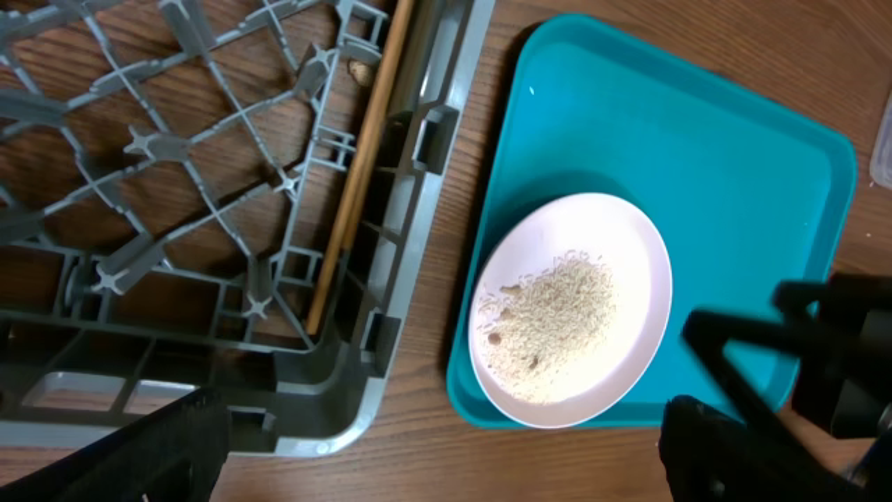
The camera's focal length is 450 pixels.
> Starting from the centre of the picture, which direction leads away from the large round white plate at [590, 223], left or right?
left
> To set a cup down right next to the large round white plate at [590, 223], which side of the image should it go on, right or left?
right
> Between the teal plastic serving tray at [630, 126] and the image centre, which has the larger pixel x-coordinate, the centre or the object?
the object
